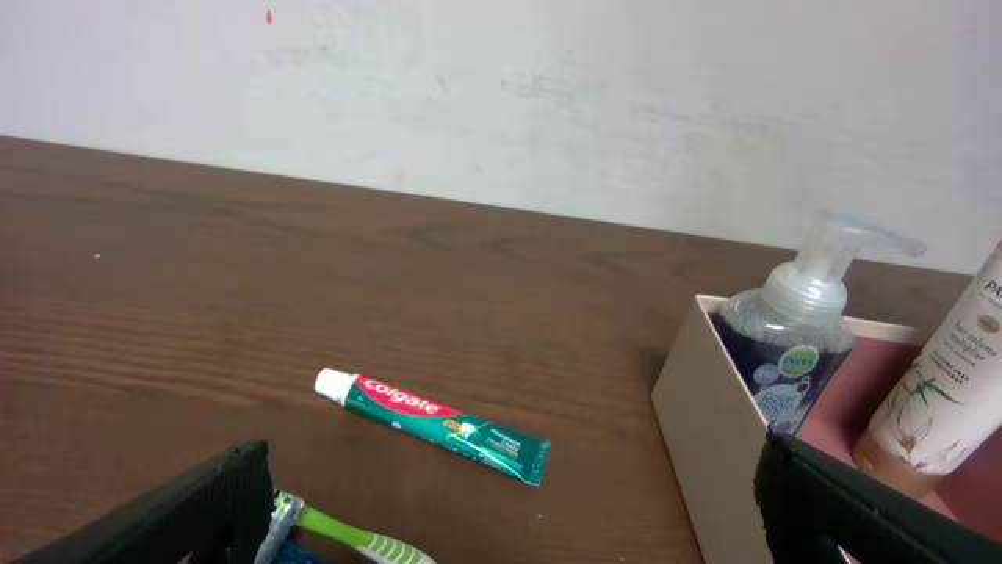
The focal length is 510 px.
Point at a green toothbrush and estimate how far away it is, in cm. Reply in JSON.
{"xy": [329, 525], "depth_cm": 24.3}
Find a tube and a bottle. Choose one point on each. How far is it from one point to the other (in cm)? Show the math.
Tube: at (509, 451), depth ≈ 29.7 cm
Bottle: at (785, 334), depth ≈ 28.4 cm
Difference in the image plane ≈ 17.0 cm
Depth difference = 29.7 - 28.4 = 1.3 cm
Distance = √(difference in the image plane² + depth difference²) = √(17.0² + 1.3²) = 17.0 cm
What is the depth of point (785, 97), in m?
0.560
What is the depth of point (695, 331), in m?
0.314
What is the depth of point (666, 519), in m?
0.288
